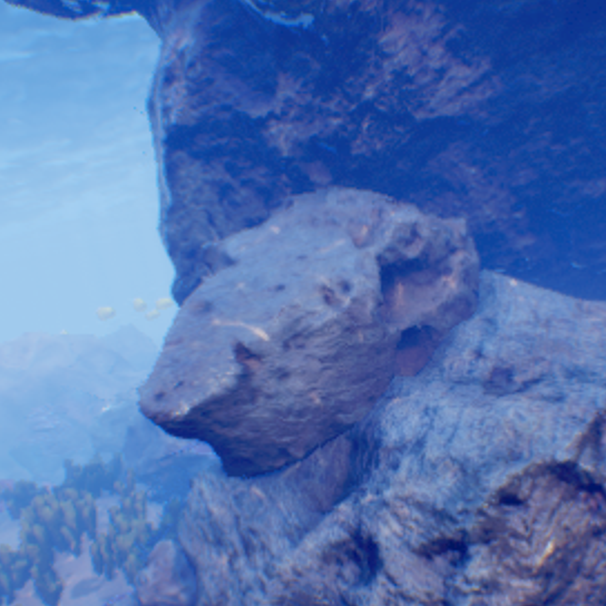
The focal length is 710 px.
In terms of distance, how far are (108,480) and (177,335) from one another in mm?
7187

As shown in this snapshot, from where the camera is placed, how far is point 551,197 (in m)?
8.39

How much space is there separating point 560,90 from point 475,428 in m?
4.03

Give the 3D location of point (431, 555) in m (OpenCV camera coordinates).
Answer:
(0.94, 1.86, 4.96)

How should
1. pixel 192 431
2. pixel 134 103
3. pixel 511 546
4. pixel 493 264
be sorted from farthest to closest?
pixel 134 103 → pixel 493 264 → pixel 192 431 → pixel 511 546

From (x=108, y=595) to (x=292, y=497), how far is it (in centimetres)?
469

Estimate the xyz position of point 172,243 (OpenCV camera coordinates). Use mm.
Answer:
(-1558, -670, 9146)

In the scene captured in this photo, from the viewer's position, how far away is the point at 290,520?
5962 millimetres

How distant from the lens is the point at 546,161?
8049 millimetres

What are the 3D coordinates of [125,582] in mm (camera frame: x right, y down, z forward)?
(-2459, 3990, 10022)

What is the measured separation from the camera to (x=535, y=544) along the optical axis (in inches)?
188

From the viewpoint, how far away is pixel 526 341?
6899 millimetres

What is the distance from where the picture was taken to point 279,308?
259 inches

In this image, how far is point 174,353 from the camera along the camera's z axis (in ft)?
20.7

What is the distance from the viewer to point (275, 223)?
7.74 m

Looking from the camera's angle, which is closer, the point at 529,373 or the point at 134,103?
the point at 529,373

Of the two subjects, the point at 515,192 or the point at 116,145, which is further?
the point at 116,145

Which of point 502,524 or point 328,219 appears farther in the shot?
point 328,219

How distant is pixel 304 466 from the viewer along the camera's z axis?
6.41m

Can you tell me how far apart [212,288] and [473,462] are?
3054 millimetres

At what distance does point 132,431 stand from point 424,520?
10.7m

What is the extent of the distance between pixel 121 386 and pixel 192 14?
1788 centimetres

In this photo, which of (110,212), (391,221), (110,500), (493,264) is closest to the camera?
(391,221)
